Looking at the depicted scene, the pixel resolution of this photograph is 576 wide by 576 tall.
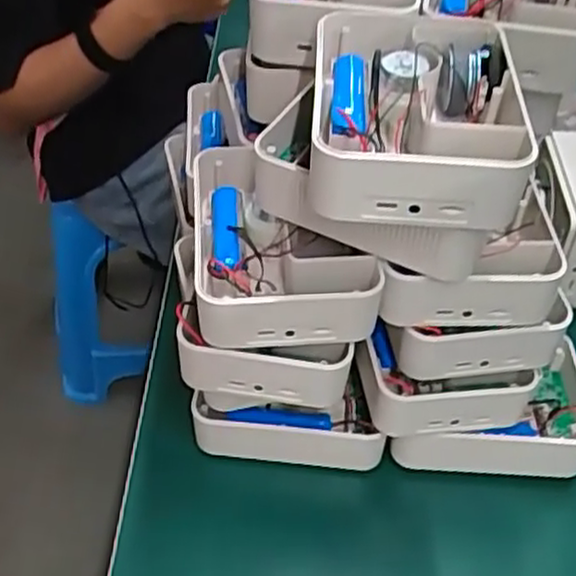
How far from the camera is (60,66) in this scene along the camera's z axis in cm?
79.6

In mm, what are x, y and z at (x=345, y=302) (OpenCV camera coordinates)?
(29, 7, 376)

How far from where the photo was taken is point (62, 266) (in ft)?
3.938

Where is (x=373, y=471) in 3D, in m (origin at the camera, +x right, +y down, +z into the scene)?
(0.057, 0.122, 0.494)

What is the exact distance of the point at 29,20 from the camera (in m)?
0.832

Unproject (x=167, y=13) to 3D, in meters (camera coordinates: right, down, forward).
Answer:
(-0.124, -0.284, 0.743)

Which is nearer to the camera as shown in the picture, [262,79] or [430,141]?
[430,141]

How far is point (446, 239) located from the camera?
35.5 centimetres

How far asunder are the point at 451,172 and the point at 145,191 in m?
0.771

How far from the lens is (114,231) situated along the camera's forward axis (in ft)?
3.484

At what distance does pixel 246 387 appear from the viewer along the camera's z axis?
1.378 ft

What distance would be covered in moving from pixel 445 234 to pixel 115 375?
1.070 meters

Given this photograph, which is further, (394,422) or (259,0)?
(394,422)

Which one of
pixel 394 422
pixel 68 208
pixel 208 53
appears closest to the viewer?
pixel 394 422

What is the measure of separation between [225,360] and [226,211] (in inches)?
4.04

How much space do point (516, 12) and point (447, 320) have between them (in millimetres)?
181

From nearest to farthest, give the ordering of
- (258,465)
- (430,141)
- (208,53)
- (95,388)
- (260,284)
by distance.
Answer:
1. (430,141)
2. (260,284)
3. (258,465)
4. (208,53)
5. (95,388)

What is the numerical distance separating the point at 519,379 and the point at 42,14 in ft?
2.160

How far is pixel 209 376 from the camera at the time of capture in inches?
16.29

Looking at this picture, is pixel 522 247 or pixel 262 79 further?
pixel 262 79

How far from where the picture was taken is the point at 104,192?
1006 mm

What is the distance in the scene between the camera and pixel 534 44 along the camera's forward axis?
41.1 centimetres

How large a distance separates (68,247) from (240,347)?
833 millimetres
